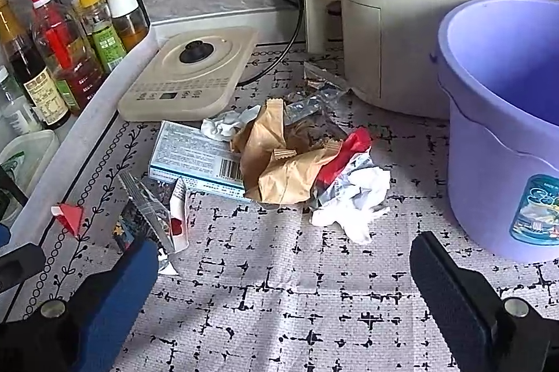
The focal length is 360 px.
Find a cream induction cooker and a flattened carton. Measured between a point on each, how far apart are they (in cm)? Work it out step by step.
Cream induction cooker: at (190, 77), depth ≈ 48.8 cm
Flattened carton: at (196, 158), depth ≈ 33.5 cm
Difference in the image plane ≈ 11.6 cm
Depth difference = 48.8 − 33.5 = 15.3 cm
Straight-line distance = √(difference in the image plane² + depth difference²) = √(11.6² + 15.3²) = 19.2 cm
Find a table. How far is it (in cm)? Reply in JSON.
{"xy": [341, 367], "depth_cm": 21.8}
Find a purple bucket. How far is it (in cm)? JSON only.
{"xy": [555, 135], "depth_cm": 13.6}
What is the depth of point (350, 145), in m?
0.279
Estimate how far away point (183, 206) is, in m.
0.321
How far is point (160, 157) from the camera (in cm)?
31.9
